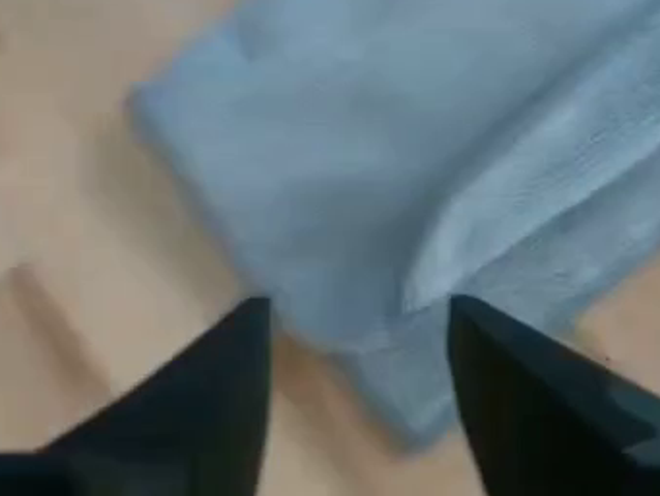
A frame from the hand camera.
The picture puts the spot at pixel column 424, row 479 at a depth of 19.3 centimetres.
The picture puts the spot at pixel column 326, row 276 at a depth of 20.1 centimetres.
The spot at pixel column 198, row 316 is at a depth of 20.4 centimetres.
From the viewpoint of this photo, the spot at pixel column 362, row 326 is 19.9 centimetres away.
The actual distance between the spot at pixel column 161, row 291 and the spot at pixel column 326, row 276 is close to 5.4 centimetres.
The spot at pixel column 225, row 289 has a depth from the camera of 20.4 centimetres.
